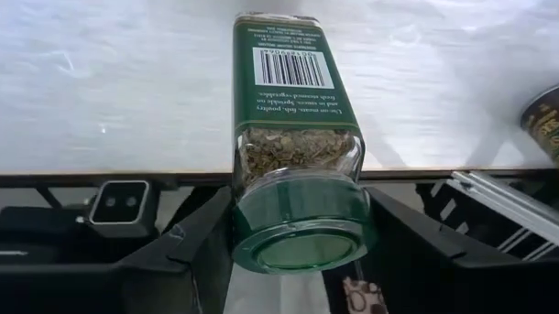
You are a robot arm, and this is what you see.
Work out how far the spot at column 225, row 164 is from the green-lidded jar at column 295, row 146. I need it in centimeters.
19.2
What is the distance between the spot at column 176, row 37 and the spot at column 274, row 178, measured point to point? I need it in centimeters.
14.2
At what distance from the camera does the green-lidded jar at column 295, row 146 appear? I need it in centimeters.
9.5
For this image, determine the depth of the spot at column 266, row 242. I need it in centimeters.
8.5
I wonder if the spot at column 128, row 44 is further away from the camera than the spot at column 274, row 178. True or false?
true
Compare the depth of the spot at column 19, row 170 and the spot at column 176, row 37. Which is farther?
spot at column 19, row 170
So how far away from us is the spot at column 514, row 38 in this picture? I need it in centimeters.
19.6
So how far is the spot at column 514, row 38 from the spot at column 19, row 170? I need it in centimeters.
42.1
